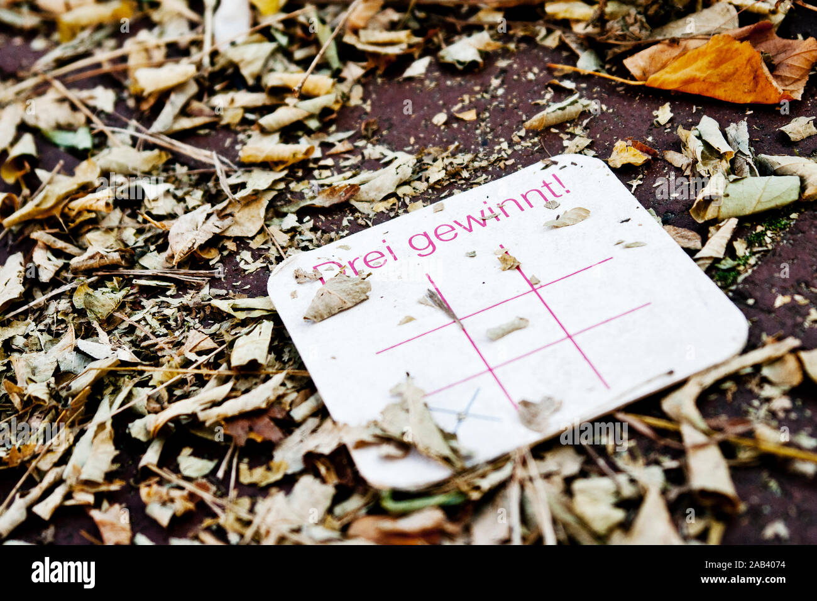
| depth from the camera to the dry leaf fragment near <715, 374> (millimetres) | 196 |
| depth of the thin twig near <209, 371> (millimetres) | 216 |
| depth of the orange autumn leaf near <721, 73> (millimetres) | 244 |
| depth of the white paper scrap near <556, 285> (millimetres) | 214 |
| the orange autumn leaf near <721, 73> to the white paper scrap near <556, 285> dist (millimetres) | 82 |
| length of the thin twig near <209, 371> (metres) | 0.053 |
